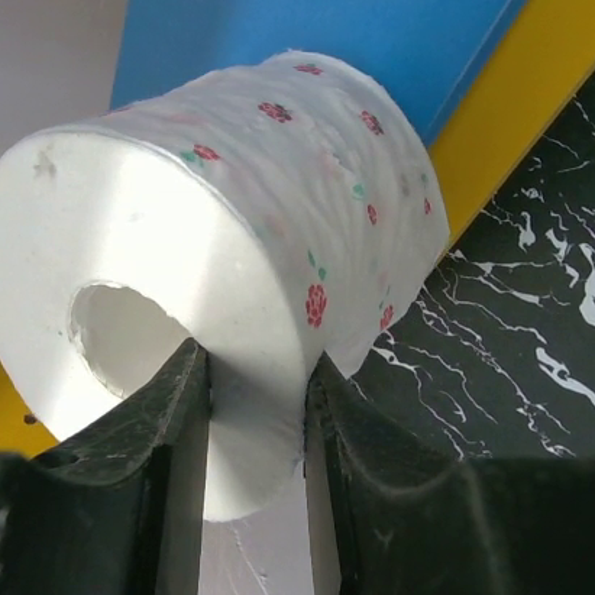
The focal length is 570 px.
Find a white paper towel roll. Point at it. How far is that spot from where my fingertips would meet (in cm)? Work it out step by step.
Where the fingertips would meet: at (257, 359), depth ≈ 14.9 cm
White paper towel roll: at (254, 212), depth ≈ 11.2 cm
Forward = object depth - fingertip depth = 11.2 - 14.9 = -3.7 cm
Right of the fingertips ≈ 0.0 cm
Down from the fingertips ≈ -3.4 cm
Total distance = √(forward² + right² + down²) = √((-3.7)² + 0.0² + (-3.4)²) = 5.0 cm
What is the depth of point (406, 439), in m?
0.085
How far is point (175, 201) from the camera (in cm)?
11.2
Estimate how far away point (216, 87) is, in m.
0.156
